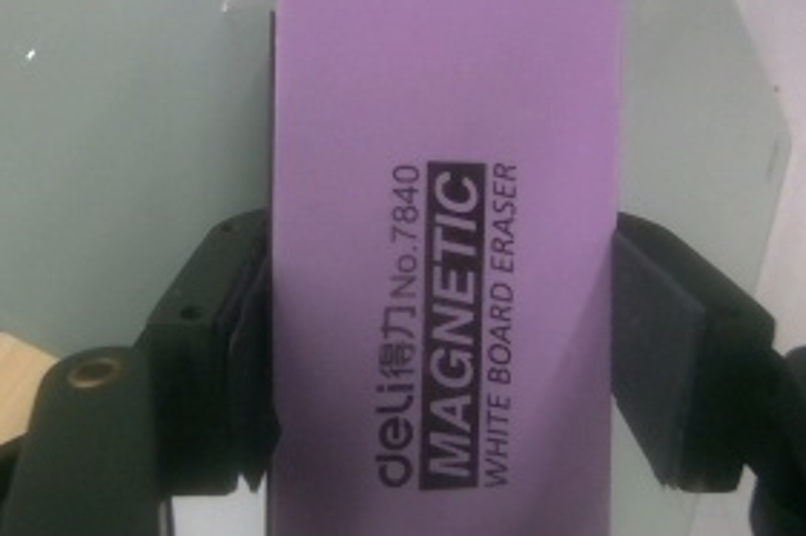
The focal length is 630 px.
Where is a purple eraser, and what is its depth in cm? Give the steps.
Location: (451, 61)
Opposite edges: (272, 245), (605, 251)
Span in pixels = sqrt((605 - 272)**2 + (251 - 245)**2) = 333 px
Actual span ~ 4.4 cm
Distance = focal length * actual span / span in pixels = 630 * 4.4 / 333 = 8.3 cm
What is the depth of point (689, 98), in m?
0.205
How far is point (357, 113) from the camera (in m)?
0.080
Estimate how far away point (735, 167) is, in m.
0.232
